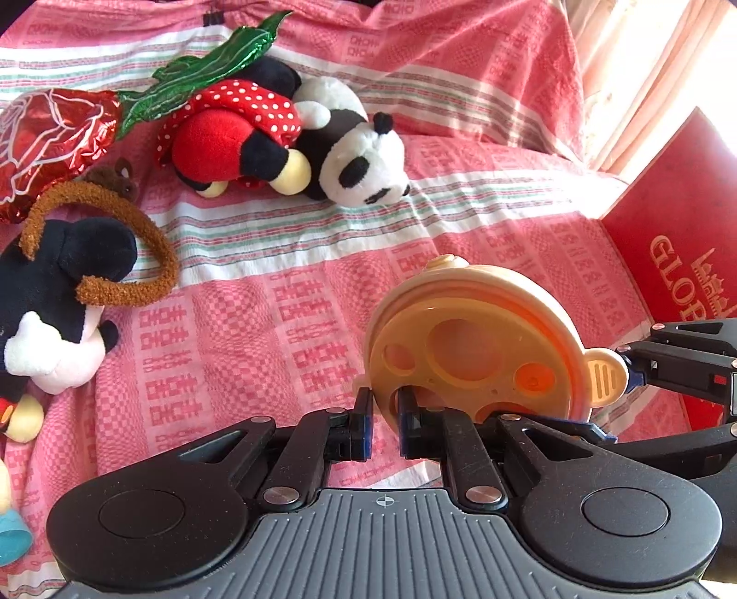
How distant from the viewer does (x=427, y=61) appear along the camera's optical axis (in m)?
0.358

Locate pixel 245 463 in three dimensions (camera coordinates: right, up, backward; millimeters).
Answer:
(-32, -35, -71)

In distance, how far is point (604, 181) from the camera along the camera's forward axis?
503 mm

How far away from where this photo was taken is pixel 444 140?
0.405m

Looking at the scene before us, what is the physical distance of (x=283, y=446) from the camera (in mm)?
89

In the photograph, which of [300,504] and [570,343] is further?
[570,343]

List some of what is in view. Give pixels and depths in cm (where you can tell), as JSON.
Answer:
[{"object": "panda", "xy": [363, 156], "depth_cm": 23.7}, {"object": "red box", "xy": [681, 257]}, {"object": "polka-dot mouse plush", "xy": [230, 134], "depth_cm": 19.6}, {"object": "round cream container", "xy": [474, 341], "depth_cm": 12.1}, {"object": "black mouse plush", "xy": [60, 295]}, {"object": "blue cup", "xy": [14, 534]}]

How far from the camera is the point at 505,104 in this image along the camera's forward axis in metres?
0.404

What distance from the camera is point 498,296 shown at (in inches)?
4.44

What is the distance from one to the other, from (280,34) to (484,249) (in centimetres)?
34.2

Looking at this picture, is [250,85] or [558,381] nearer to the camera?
[558,381]

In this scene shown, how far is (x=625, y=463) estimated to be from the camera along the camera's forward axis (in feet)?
0.197

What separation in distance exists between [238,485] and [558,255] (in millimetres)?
376

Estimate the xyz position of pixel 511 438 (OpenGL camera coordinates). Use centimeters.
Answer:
(3.4, -3.3, -8.2)

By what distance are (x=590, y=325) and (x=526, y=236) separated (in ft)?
0.387

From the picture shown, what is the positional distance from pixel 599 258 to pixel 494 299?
34.8cm

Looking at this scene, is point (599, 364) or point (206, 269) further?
point (206, 269)

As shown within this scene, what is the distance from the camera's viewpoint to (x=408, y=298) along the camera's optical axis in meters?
0.131
